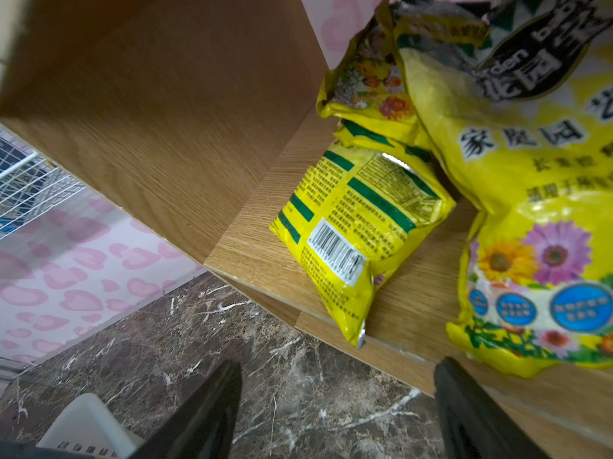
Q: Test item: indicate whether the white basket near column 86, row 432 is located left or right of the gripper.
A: Left.
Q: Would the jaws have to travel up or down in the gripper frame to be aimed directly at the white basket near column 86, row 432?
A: Down.
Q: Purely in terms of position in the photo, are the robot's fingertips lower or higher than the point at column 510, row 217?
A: Lower.
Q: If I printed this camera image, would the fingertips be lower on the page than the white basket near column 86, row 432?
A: No.
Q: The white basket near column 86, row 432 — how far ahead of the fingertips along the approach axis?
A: ~10.5 cm.
